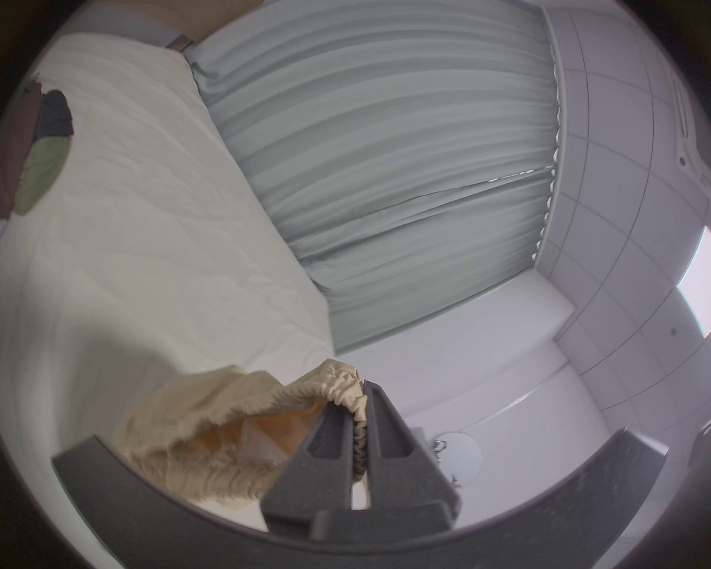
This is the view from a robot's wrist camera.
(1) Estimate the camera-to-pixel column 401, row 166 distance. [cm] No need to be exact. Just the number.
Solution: 106
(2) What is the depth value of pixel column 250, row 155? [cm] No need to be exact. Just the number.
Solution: 86
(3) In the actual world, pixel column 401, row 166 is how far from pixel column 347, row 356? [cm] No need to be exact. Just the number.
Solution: 191
